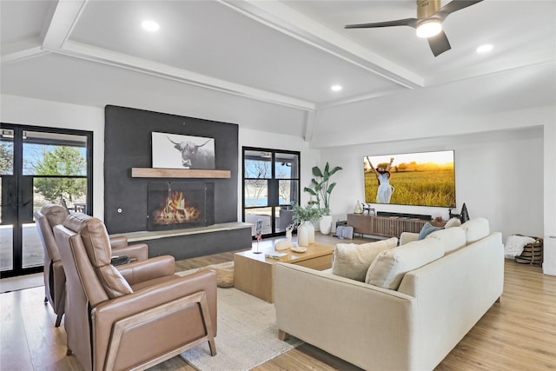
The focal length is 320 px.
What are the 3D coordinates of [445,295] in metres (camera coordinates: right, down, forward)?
(1.20, 0.79, 2.28)

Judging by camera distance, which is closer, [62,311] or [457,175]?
[62,311]

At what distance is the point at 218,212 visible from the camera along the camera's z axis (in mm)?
6605

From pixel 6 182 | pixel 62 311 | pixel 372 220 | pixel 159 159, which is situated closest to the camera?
pixel 62 311

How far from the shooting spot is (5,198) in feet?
14.9

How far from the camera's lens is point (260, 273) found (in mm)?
3758

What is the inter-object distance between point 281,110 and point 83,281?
5.51m

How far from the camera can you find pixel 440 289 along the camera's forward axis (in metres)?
2.22

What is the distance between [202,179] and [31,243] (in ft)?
9.50

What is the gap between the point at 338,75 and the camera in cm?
495

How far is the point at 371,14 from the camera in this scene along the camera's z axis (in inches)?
126

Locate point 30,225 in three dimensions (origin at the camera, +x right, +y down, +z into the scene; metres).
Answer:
(-3.68, 0.59, 4.73)

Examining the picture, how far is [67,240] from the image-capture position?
206 cm

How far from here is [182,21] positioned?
3.29 meters

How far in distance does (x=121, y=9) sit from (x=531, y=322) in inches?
196

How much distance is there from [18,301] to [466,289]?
15.5 feet

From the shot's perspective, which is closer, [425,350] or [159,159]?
[425,350]

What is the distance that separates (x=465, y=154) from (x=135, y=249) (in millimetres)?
6156

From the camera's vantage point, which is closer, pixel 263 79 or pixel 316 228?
pixel 263 79

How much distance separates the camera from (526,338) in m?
2.80

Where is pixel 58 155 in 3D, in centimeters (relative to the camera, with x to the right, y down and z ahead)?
(-342, -46, 495)

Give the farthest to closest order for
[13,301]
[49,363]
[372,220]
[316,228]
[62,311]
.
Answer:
[316,228] → [372,220] → [13,301] → [62,311] → [49,363]

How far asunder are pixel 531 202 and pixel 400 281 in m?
5.00
